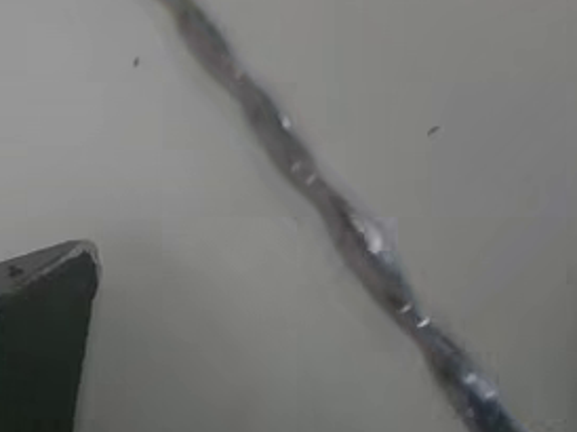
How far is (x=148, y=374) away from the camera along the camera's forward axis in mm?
100

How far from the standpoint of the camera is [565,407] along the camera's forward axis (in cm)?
9.8

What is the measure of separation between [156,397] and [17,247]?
26mm

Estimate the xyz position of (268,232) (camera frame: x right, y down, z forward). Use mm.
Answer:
(-3, 2, 108)

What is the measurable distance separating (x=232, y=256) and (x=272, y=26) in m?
0.040

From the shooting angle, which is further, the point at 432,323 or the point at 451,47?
the point at 451,47

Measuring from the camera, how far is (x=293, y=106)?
11.8cm

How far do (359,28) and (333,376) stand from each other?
0.179 ft

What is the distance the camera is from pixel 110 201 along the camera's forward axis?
0.360 feet

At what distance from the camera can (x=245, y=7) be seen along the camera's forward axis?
0.128 metres

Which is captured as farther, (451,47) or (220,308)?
(451,47)

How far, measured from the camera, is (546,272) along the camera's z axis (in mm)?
105

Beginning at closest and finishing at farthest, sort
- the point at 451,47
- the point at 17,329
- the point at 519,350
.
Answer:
the point at 17,329 < the point at 519,350 < the point at 451,47

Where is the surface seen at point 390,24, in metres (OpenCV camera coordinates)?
(0.016, -0.029, 0.127)

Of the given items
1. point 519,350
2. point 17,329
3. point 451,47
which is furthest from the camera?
point 451,47

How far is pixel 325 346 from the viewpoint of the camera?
0.102 metres

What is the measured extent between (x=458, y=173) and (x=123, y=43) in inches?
2.08

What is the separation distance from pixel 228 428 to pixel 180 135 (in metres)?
0.041

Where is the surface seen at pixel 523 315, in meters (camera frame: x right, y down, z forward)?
(0.029, 0.012, 0.103)

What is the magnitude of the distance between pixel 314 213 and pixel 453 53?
0.117 feet

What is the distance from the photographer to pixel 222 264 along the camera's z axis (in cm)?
10.6

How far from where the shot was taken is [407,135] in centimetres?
11.6
